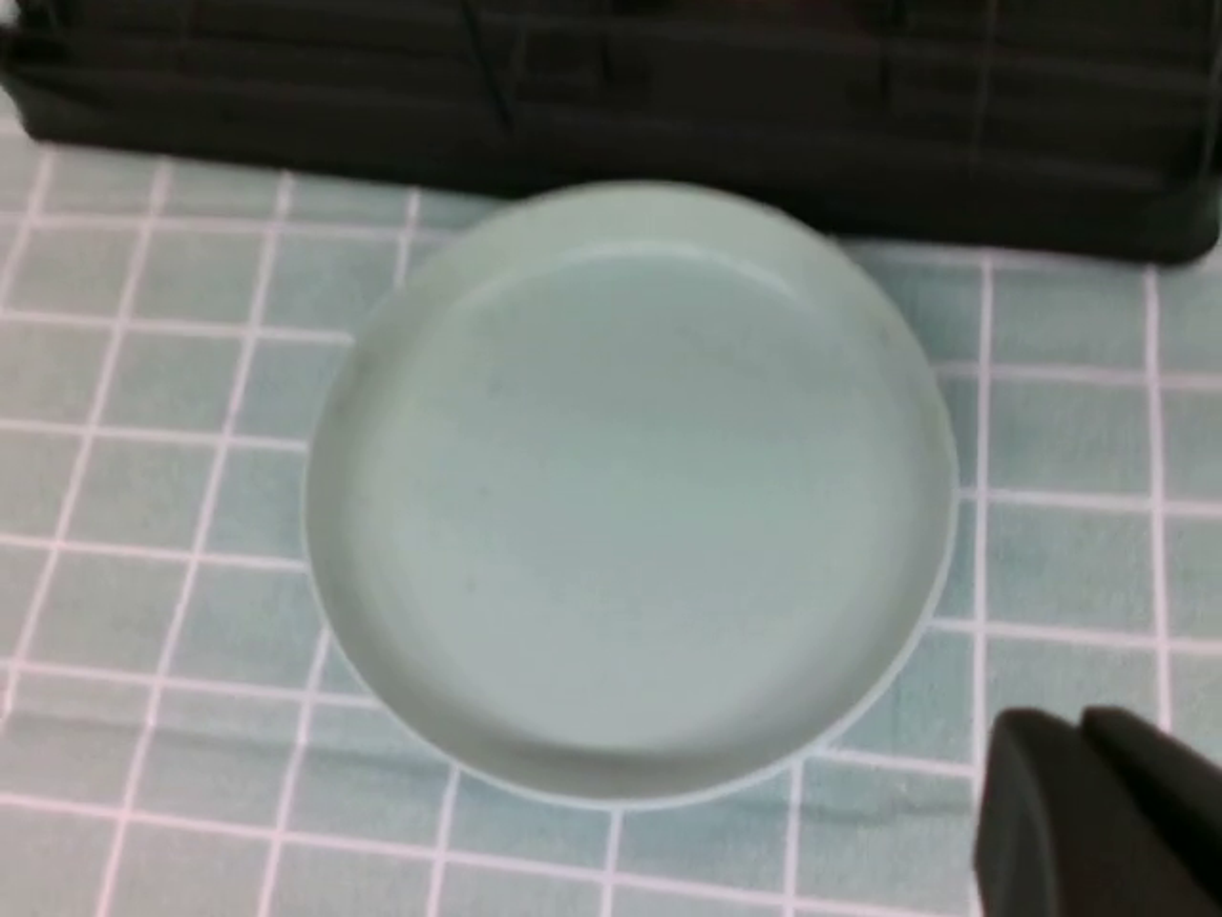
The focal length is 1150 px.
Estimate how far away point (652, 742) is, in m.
0.34
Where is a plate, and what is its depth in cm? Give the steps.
Position in the image: (631, 478)
Opposite edges: (362, 676), (899, 318)
Apparent span = √((899 − 362)² + (676 − 318)²) = 645 px
Physical span ≈ 19.8 cm
Distance = focal length × physical span ÷ apparent span = 1150 × 19.8 ÷ 645 = 35.3 cm
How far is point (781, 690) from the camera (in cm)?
34.0
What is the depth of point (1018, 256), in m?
0.39
